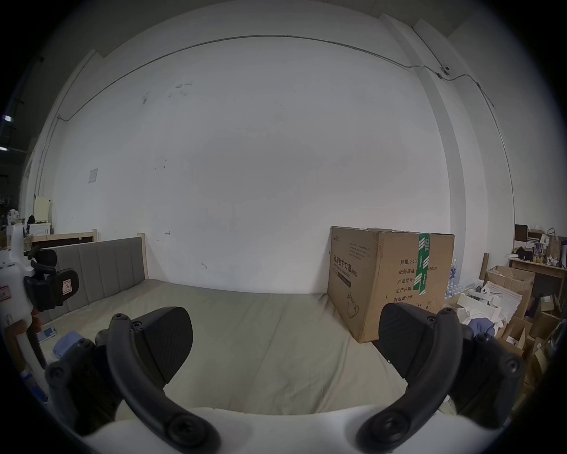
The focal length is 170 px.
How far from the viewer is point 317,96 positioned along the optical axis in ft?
3.721

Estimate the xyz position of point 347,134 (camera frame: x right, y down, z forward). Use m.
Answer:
(0.511, -0.743, 1.152)

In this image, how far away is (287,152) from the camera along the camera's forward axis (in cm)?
114.7

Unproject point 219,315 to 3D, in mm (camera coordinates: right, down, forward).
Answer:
(-339, 470, 776)

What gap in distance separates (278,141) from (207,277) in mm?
1145

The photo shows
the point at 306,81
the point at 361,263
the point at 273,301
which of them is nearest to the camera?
the point at 361,263

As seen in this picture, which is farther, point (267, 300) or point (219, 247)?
point (219, 247)

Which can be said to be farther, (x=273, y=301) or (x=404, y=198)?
(x=404, y=198)

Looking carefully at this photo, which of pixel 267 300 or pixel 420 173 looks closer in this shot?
pixel 267 300

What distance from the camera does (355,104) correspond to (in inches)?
44.95

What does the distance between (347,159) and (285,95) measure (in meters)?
0.760

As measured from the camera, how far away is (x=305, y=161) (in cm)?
115.3

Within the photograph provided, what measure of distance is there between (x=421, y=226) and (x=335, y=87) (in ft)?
4.884

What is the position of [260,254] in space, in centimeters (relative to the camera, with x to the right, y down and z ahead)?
(-16.3, 18.7, 116.4)

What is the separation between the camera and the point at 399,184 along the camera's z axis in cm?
117.6

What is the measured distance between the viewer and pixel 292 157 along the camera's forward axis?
1150 mm

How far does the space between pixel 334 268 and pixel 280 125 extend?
1.119 metres

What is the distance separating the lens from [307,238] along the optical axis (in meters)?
1.174

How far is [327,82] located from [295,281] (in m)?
1.742

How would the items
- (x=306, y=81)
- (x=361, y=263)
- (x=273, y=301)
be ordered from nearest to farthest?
(x=361, y=263), (x=273, y=301), (x=306, y=81)

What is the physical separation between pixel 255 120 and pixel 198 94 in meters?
0.685

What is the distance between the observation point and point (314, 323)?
0.762 meters

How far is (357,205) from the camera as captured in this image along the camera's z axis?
1175mm
